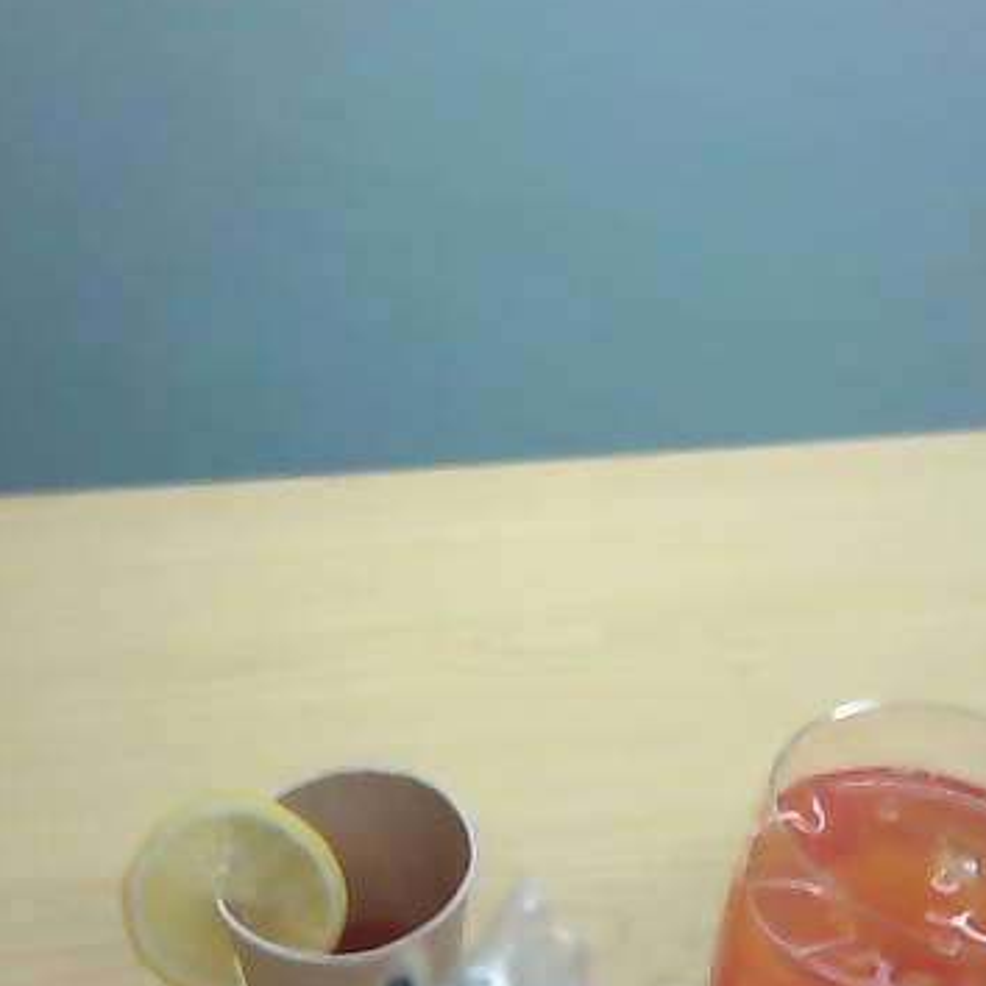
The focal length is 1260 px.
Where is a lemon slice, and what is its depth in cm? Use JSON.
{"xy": [240, 853], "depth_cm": 35.2}
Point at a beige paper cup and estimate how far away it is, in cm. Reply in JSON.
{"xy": [402, 839], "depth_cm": 39.5}
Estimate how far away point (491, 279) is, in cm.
187.0
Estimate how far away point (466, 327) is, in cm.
190.4
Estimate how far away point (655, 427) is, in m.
2.044
